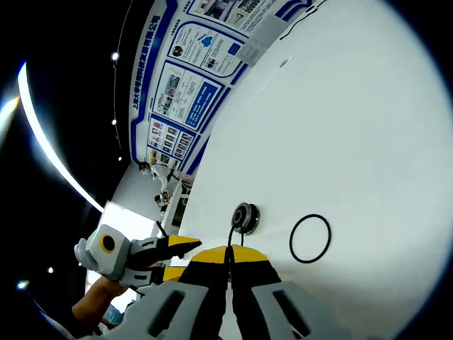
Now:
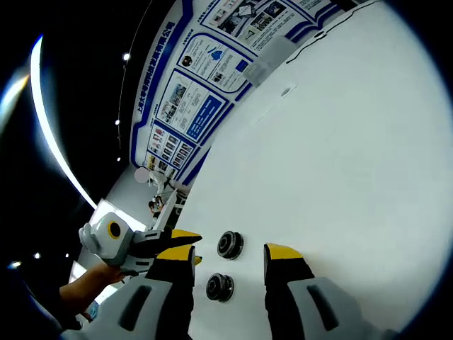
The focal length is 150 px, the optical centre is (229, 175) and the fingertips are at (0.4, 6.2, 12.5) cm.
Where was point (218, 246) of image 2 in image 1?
[232, 221]
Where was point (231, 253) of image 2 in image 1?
[248, 226]
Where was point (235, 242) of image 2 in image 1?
[251, 214]
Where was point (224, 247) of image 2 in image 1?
[239, 221]
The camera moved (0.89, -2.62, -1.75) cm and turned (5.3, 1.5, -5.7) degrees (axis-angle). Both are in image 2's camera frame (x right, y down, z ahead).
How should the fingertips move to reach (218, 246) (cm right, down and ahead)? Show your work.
Same point in image 1: (232, 221)
Lens distortion: small
With the camera's turn undone = (232, 221) rotated by (-5.3, -1.5, 5.7) degrees = (223, 237)
Parallax in y = 237 − 246 = -9 px, too small to triangulate
Depth ≈ 21.3 cm
Right of the camera ≈ -1.7 cm
Down from the camera ≈ 10.9 cm
From the fingertips = (right, down, depth) − fingertips = (-1.7, 10.9, 21.3) − (0.4, 6.2, 12.5) = (-2.1, 4.7, 8.8) cm
Between the fingers? no
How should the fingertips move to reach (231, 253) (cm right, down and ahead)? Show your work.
Same point in image 1: (248, 226)
Lens distortion: too large to triangulate
Depth ≈ 18.8 cm
Right of the camera ≈ 0.3 cm
Down from the camera ≈ 10.7 cm
From the fingertips = (right, down, depth) − fingertips = (0.3, 10.7, 18.8) − (0.4, 6.2, 12.5) = (-0.1, 4.5, 6.3) cm
Between the fingers? no
